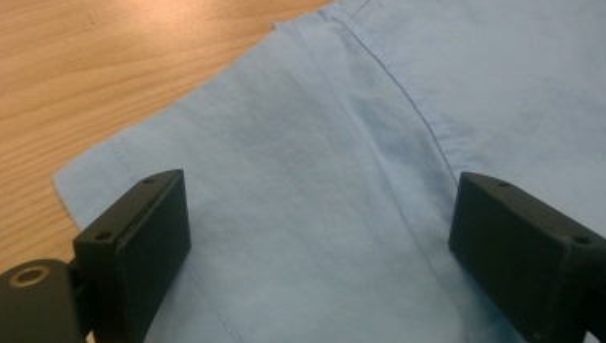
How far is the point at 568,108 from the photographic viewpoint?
0.401 feet

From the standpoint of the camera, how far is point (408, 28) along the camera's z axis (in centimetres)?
14.4

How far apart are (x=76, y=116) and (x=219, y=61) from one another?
0.056 metres

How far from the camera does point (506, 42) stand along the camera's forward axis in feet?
0.472

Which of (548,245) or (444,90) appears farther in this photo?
(444,90)

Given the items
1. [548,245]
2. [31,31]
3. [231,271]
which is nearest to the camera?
[548,245]

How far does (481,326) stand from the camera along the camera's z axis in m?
0.085

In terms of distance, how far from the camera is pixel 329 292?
0.284 feet

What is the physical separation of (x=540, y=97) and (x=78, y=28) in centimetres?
18.2

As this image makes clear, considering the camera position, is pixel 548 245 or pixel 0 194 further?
pixel 0 194

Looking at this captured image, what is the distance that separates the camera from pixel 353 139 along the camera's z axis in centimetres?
10.6

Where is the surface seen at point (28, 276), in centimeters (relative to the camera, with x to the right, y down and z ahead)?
(-4.8, 1.8, 5.8)

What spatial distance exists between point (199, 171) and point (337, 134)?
42 millimetres

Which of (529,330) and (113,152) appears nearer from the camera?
(529,330)

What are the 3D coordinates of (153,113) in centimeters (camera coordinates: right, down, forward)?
(-5.4, -2.1, 12.4)

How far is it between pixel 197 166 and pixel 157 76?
0.176 feet

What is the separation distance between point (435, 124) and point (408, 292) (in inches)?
2.07

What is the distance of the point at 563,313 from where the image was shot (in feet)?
0.209

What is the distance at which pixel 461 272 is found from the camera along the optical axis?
0.297 feet

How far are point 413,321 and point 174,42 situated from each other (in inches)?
5.23

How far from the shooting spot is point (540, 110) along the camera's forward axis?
121mm

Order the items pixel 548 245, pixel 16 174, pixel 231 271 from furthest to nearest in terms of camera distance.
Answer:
pixel 16 174 → pixel 231 271 → pixel 548 245

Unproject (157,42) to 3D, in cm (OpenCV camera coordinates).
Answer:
(-6.0, -5.3, 14.2)
